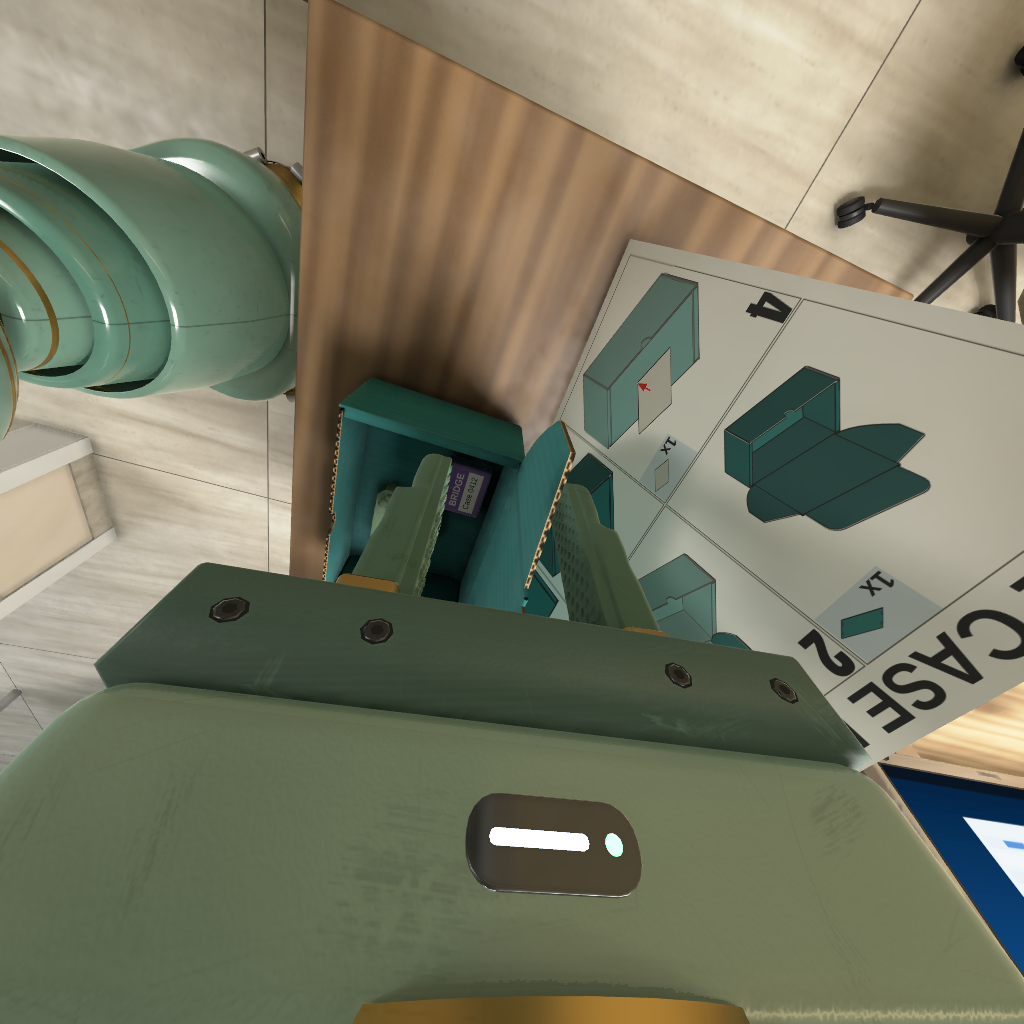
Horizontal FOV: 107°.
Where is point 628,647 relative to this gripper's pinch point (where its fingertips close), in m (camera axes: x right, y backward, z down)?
(0.024, 0.086, 0.033)

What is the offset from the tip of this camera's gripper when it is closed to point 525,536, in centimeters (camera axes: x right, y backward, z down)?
(1.1, -6.5, 2.3)

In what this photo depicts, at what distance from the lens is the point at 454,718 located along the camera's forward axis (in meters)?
0.05

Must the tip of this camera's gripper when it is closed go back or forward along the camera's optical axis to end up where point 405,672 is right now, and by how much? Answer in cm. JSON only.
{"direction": "back", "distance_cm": 10.0}

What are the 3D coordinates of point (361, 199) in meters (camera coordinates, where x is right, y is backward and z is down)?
(-0.107, -0.268, -0.223)

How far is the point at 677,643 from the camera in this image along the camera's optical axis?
0.232ft

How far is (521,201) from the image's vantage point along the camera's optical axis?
270 mm

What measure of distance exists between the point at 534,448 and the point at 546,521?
80 millimetres

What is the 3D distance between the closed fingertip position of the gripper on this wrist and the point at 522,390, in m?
0.22

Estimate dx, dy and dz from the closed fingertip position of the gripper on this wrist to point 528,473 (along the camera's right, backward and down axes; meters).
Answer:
(0.014, -0.104, -0.018)

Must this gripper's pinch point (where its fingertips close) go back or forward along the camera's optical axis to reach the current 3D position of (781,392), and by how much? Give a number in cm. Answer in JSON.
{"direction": "forward", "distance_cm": 5.3}

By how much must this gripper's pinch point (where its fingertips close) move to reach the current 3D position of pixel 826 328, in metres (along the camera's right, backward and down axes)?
(0.161, -0.037, -0.084)

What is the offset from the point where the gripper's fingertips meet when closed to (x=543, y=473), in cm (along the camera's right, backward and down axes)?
(2.1, -6.4, -1.4)

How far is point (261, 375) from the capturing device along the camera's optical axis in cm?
84.9

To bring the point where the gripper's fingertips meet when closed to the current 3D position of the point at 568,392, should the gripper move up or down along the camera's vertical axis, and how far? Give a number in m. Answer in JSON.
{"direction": "up", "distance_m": 0.099}

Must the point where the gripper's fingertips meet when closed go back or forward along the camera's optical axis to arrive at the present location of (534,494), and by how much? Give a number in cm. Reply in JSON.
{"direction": "forward", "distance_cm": 7.1}

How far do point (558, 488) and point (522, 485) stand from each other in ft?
0.28

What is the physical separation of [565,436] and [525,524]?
5.9 cm

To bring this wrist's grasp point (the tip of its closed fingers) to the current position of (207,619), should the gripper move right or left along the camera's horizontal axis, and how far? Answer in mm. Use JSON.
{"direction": "left", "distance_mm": 39}

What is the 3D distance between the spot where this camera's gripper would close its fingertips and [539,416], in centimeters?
22.2
